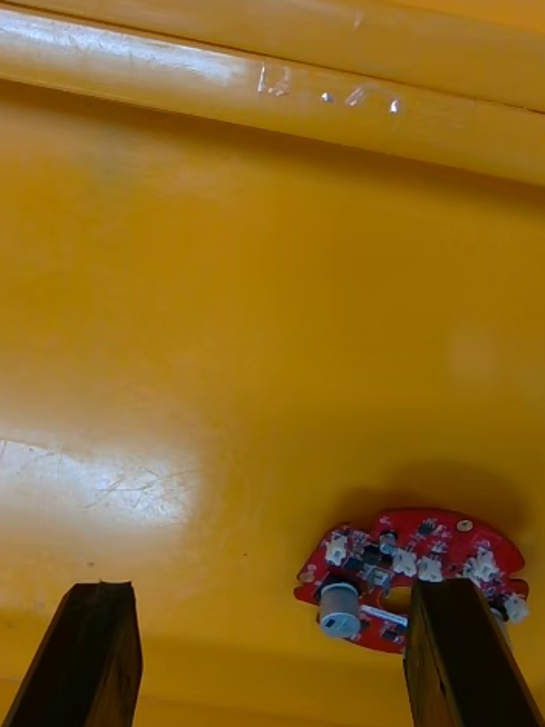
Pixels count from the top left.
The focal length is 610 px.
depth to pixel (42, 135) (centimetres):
19.2
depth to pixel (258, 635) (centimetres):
28.3
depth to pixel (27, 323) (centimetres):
22.0
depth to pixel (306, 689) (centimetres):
29.7
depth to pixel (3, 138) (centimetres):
19.2
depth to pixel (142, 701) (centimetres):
30.1
